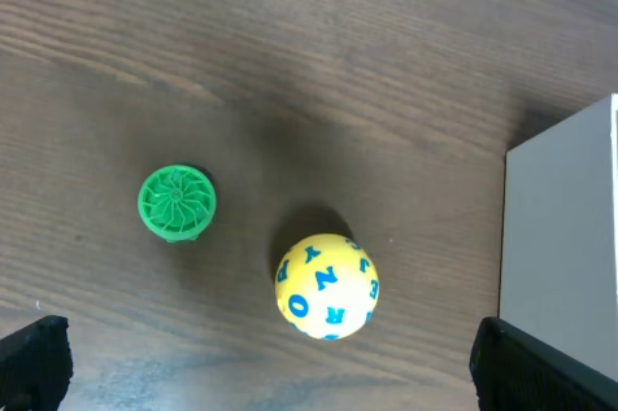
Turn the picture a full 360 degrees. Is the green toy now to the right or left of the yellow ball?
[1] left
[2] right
[1]
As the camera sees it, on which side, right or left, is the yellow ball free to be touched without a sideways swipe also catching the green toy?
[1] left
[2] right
[2]
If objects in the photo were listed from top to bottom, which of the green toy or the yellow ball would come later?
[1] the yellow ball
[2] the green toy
[1]
